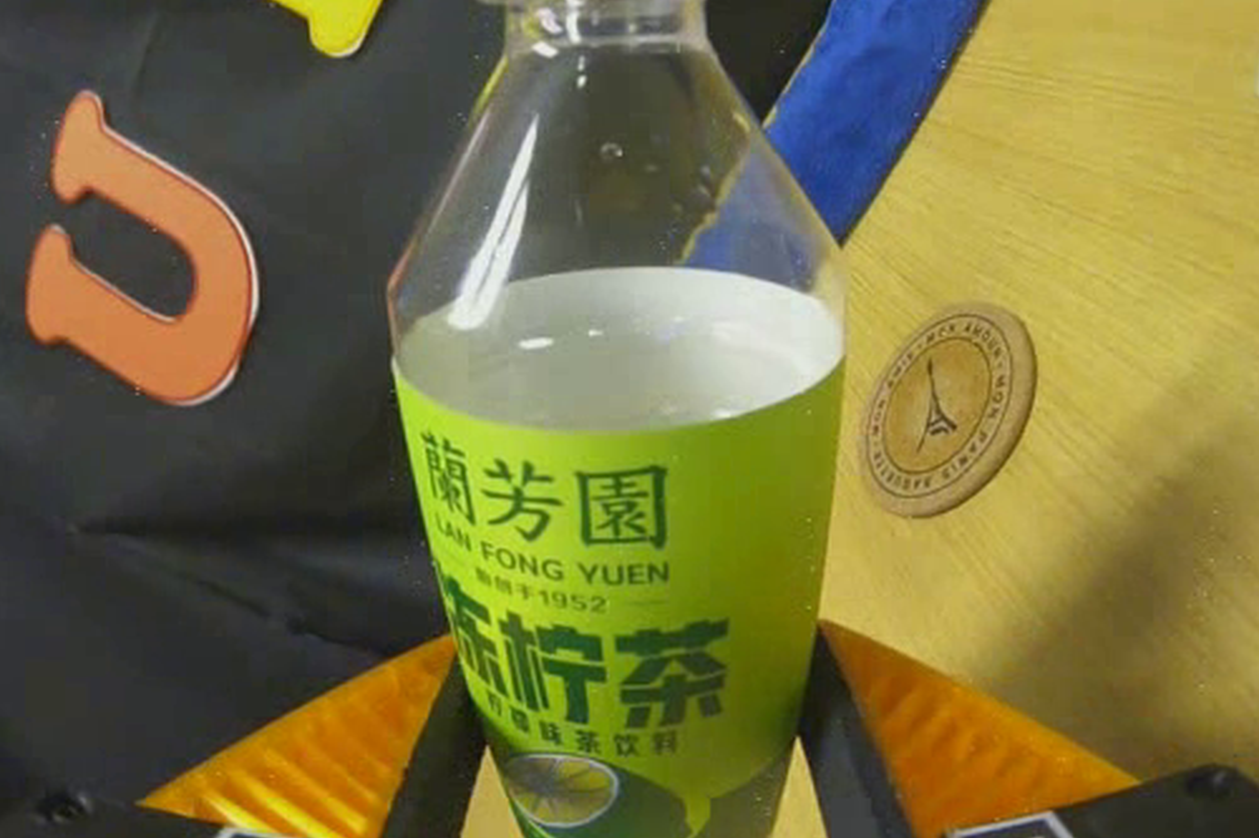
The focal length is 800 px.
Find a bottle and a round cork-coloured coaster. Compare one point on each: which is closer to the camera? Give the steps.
Bottle: at (613, 303), depth ≈ 8.6 cm
Round cork-coloured coaster: at (948, 411), depth ≈ 28.1 cm
Compare the depths: 8.6 < 28.1
Closer: bottle
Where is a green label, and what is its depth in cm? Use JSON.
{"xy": [623, 542], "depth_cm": 8.7}
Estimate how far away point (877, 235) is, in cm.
39.3
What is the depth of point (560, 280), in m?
0.087
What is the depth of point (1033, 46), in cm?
33.1
